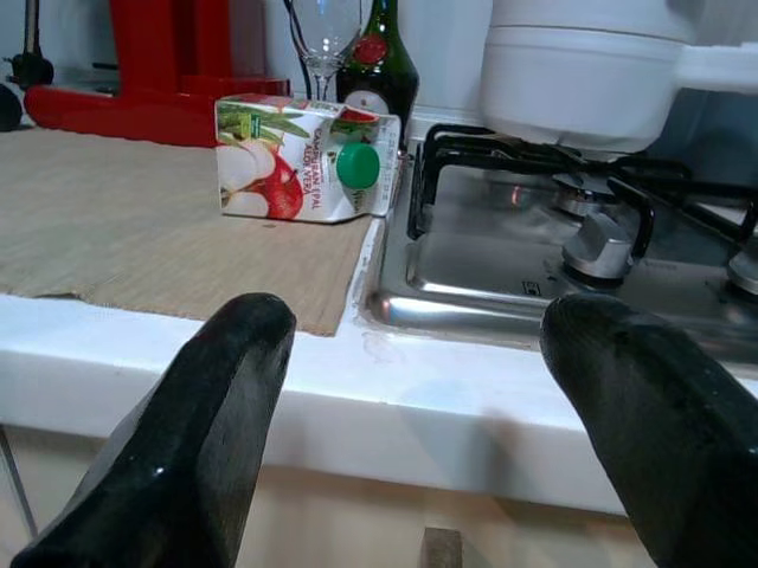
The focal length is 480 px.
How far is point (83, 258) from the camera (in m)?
0.222
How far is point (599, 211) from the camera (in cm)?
33.1
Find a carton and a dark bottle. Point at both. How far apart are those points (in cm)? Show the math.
Carton: pixel (295, 159), depth ≈ 28.3 cm
Dark bottle: pixel (379, 66), depth ≈ 54.1 cm
Gap across the image ≈ 17.7 cm
Depth gap = 54.1 - 28.3 = 25.8 cm
Straight-line distance = √(gap across the image² + depth gap²) = √(17.7² + 25.8²) = 31.3 cm
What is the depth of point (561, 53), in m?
0.418
